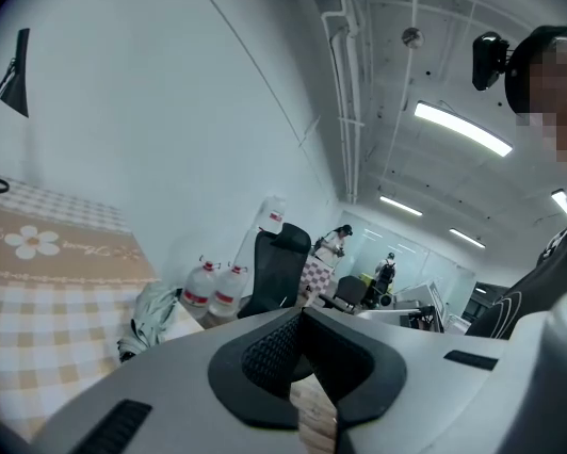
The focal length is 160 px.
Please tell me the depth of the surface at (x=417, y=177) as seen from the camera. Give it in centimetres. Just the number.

332

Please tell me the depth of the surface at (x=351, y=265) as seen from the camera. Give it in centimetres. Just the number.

474

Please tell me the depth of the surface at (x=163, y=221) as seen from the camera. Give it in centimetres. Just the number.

104

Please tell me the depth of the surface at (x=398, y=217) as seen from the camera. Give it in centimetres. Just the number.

437

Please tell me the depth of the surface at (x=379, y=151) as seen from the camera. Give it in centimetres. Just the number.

336

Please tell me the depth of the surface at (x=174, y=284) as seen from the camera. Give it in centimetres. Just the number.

129

